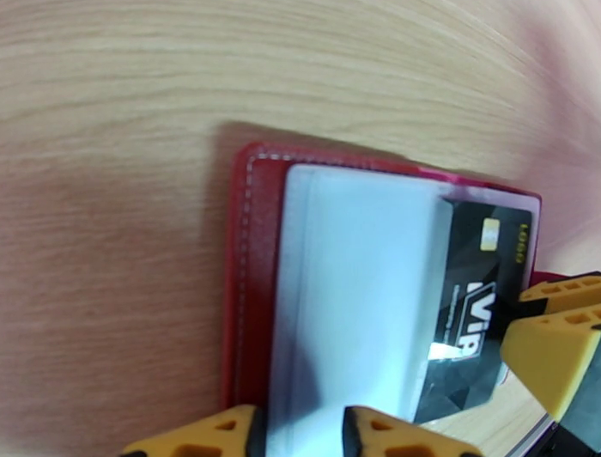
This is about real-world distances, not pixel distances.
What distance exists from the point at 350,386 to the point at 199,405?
44 mm

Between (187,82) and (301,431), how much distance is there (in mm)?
98

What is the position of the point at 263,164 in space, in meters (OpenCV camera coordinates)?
(-0.008, -0.014, 0.079)

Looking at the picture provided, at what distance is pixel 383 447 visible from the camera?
66mm

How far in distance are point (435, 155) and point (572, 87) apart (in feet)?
0.609

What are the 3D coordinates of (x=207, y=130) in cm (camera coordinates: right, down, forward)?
(-2.1, -2.2, 7.8)

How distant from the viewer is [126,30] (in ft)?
0.211

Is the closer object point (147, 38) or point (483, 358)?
point (147, 38)

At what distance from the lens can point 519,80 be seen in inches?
5.56

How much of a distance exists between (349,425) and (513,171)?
0.429 feet

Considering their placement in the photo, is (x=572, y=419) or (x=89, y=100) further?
(x=572, y=419)

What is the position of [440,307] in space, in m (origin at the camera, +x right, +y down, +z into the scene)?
(0.046, 0.026, 0.111)

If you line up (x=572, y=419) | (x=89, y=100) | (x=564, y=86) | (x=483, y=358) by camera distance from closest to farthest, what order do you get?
(x=89, y=100)
(x=572, y=419)
(x=483, y=358)
(x=564, y=86)

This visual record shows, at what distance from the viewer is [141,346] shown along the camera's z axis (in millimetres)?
76

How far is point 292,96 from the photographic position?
8.7 cm

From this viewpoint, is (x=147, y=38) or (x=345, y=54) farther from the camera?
(x=345, y=54)

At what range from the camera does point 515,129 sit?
0.463 ft

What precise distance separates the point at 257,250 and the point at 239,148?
24 millimetres

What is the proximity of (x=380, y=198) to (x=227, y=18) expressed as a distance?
61 millimetres

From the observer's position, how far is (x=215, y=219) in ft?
0.269

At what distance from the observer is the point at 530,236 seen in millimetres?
132

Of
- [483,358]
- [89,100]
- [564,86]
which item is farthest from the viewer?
[564,86]

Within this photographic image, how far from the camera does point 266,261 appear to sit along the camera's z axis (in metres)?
0.083
